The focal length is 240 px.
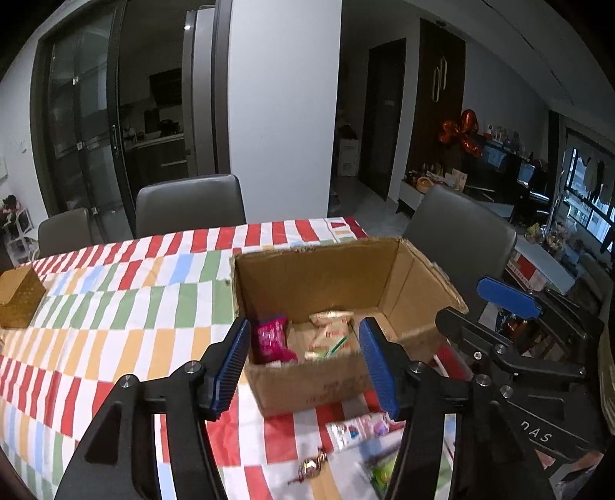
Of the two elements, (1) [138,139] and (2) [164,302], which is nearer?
(2) [164,302]

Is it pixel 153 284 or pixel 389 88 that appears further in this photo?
pixel 389 88

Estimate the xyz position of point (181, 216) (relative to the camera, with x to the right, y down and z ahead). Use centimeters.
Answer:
(-38.9, -14.3, 66.5)

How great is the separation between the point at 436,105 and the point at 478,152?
2.144ft

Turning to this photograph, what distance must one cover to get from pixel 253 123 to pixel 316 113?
346 millimetres

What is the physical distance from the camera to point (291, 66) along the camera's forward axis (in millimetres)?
927

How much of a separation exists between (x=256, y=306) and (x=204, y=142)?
1302 mm

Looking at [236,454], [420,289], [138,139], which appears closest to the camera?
[236,454]

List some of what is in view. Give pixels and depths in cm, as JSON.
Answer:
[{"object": "cardboard box", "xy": [308, 379], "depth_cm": 18.2}, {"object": "bench", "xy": [115, 300], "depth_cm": 37.6}]

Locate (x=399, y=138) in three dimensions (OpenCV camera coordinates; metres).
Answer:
(1.061, -1.382, 2.237)

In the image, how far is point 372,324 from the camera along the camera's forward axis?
0.11 m

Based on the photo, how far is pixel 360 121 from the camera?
3014 millimetres

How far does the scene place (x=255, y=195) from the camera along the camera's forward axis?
1.35 meters

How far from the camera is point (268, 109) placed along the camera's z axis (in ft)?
3.48

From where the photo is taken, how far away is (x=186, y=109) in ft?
3.72

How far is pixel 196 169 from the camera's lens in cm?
138.8

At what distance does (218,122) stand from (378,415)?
1350 millimetres

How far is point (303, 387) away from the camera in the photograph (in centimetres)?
19.3
